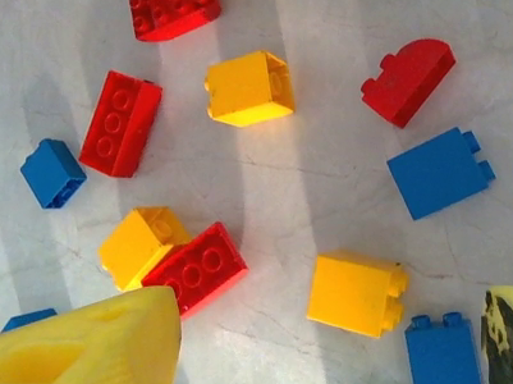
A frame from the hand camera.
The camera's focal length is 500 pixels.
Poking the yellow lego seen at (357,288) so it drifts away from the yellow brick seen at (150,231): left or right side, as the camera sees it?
left
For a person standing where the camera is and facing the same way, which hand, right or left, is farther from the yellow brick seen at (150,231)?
right
